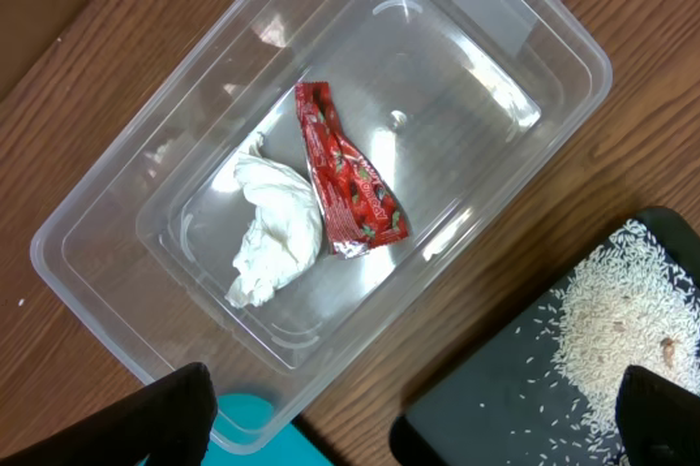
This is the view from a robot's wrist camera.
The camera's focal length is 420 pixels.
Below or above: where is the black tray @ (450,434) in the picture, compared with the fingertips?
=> below
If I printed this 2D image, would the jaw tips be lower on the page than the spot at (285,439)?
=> no
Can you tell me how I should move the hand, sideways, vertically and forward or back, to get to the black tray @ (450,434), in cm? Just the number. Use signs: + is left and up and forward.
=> -3.0, -23.0, +18.0
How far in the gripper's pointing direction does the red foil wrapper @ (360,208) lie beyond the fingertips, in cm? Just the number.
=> 22.1
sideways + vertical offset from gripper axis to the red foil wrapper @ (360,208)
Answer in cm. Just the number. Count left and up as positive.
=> +4.1, -4.3
